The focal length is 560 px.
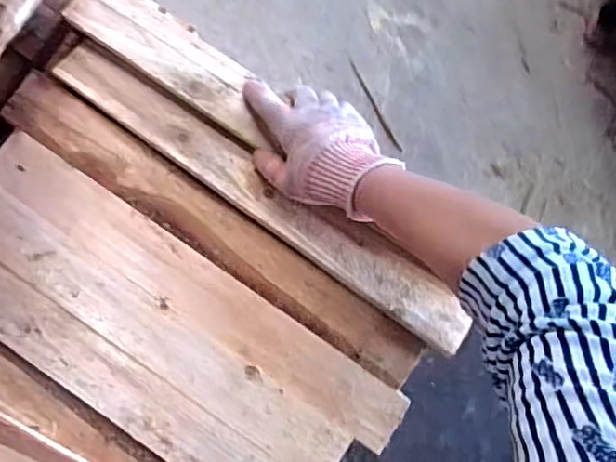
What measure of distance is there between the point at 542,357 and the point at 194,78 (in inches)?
17.02

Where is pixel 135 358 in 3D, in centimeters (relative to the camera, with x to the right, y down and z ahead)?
(-17.2, 12.6, 55.2)

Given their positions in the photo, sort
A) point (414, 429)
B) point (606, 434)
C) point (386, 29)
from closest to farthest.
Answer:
point (606, 434) < point (414, 429) < point (386, 29)

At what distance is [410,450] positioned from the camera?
1262mm

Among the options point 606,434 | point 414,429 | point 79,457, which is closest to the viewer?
point 606,434

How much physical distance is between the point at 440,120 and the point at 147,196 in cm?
195.3

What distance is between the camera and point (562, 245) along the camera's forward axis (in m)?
0.344

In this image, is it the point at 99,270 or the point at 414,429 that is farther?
the point at 414,429

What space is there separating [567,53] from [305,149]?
223.7 centimetres

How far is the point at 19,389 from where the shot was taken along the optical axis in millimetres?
545

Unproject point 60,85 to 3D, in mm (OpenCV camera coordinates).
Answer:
(-258, -152, 584)

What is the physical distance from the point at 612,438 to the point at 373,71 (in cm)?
217.1

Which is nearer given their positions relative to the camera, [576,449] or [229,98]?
[576,449]

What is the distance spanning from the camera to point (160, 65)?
0.577 m

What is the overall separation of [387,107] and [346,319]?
6.369 feet

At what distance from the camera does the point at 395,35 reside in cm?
224.4

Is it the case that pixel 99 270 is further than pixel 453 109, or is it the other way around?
pixel 453 109

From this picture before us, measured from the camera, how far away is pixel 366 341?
56.2cm

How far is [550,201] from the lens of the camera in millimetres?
2229

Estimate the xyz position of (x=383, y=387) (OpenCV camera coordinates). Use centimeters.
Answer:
(7.5, 15.6, 55.6)

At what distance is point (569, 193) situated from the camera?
7.386 feet

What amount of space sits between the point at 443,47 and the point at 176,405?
212.8 cm

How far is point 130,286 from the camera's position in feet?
1.834
